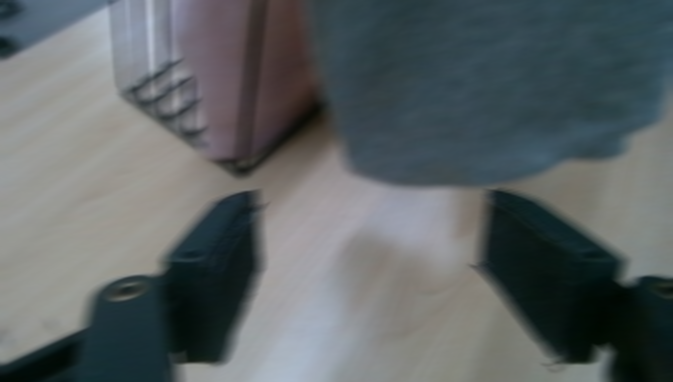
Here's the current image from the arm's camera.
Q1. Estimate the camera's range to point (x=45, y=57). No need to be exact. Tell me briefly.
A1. Judging by eye, point (x=45, y=57) is 0.37 m from the camera.

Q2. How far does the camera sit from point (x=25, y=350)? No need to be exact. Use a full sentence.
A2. In this image, the depth of point (x=25, y=350) is roughly 0.20 m.

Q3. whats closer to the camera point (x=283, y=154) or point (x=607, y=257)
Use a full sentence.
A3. Between point (x=283, y=154) and point (x=607, y=257), the one more in the foreground is point (x=607, y=257).

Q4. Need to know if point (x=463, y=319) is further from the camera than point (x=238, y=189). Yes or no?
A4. no

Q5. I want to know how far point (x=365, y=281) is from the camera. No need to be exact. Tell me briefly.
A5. Point (x=365, y=281) is at a depth of 0.21 m.

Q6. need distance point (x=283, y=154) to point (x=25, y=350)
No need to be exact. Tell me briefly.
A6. The 3D distance between point (x=283, y=154) and point (x=25, y=350) comes to 0.19 m.

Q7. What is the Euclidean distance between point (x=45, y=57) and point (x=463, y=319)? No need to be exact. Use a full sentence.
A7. Measured in 3D, the distance from point (x=45, y=57) to point (x=463, y=319) is 0.46 m.

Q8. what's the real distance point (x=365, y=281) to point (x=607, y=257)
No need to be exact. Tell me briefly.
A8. The 3D distance between point (x=365, y=281) and point (x=607, y=257) comes to 0.16 m.

